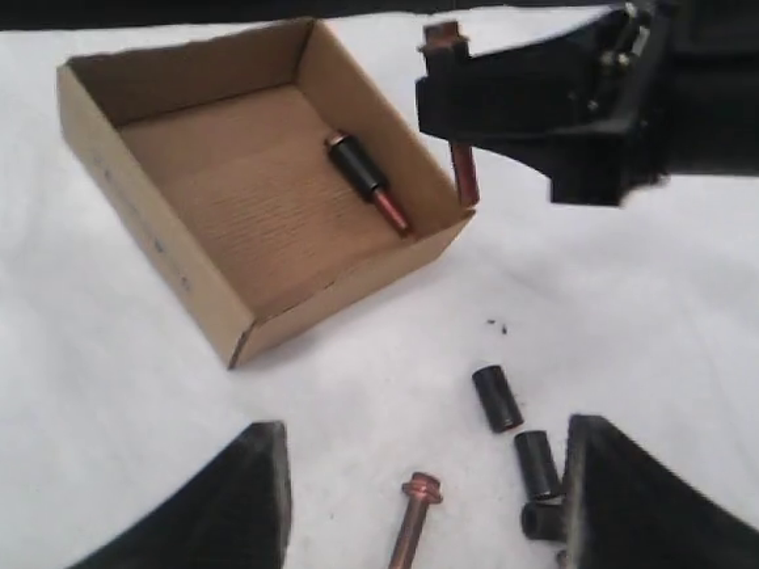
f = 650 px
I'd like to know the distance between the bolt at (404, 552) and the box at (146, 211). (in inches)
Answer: 7.5 inches.
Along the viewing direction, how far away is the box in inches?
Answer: 11.4 inches.
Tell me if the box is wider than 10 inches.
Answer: No.
